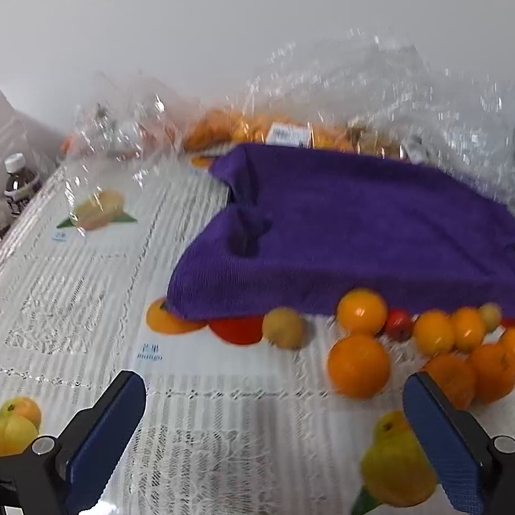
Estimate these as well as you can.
(1) I want to know how far the yellow-green fruit is from the camera.
Solution: 8.2 inches
(2) Could you tell me whether the yellow-green fruit would fit into a gap 3 inches wide? Write 1 for yes and 0 for no.
Solution: 1
(3) For this image, determine the depth of the purple cloth-lined tray.
Solution: 12.0 inches
(4) Distance of the bottle from the lens?
Solution: 13.5 inches
